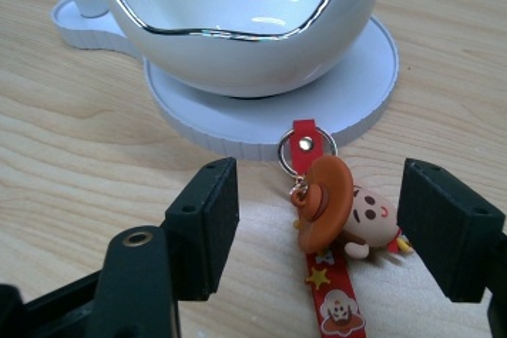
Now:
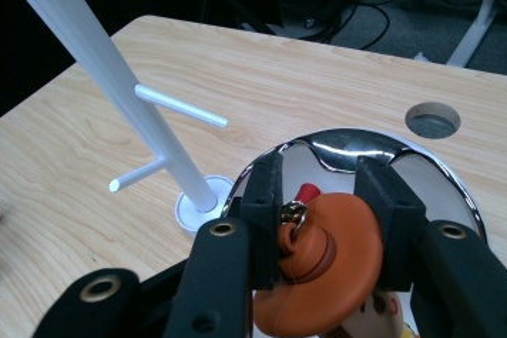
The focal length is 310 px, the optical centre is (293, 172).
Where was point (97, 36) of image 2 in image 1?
out of view
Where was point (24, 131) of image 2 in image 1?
out of view
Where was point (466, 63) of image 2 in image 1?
hidden
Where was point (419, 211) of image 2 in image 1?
on the gripper
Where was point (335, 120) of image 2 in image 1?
out of view
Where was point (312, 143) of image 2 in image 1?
moved
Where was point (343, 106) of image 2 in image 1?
out of view
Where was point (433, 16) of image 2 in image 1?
out of view
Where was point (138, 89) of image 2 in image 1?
out of view
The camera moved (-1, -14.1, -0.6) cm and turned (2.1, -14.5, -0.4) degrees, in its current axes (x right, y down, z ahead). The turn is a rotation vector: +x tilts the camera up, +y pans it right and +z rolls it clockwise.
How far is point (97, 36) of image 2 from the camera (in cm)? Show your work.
Match in image 1: out of view, so can't triangulate
Depth ≈ 14.9 cm
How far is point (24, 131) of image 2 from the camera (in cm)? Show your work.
Match in image 1: out of view, so can't triangulate
Depth ≈ 41.8 cm
